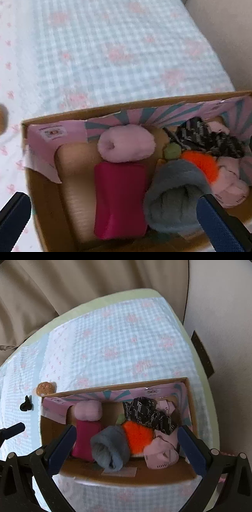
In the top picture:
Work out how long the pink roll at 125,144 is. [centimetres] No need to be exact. 7 cm
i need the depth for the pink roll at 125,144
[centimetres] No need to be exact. 23 cm
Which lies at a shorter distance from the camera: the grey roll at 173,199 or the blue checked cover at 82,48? the grey roll
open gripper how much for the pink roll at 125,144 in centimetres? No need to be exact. 4 cm
